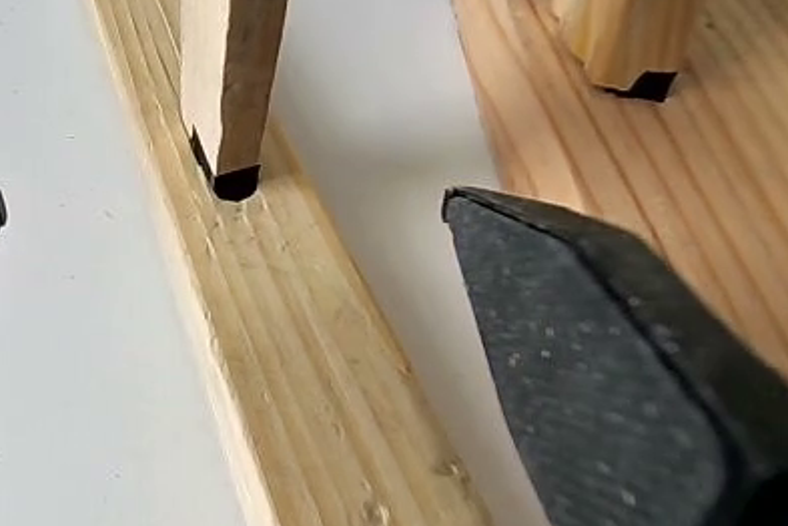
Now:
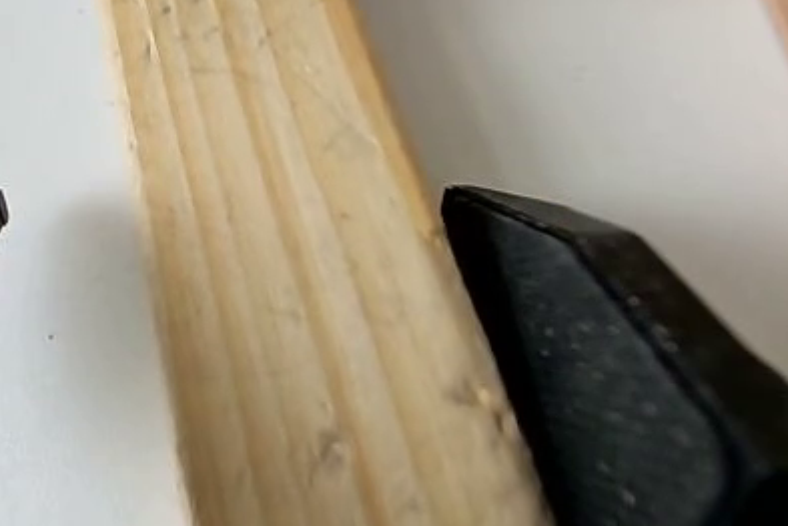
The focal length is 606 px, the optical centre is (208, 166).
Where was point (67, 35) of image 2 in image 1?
[50, 221]
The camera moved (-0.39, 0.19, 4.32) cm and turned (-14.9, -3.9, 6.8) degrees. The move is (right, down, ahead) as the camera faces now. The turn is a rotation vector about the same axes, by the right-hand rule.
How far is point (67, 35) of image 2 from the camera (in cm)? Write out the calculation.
Same point in image 1: (50, 221)
Lens distortion: small
With the camera's turn undone = (50, 221) rotated by (14.9, 3.9, -6.8) degrees = (91, 79)
Shift in y = 79 - 35 = 44 px
Pixels from centre = 79 - 166 = -87 px
Depth = (focal length × move down - pixels from centre × move ahead) / shift = (606 × 0.19 - (-87) × 4.32) / 44 = (115.14 - (-375.84)) / 44 = 490.98 / 44 = 11.2 cm
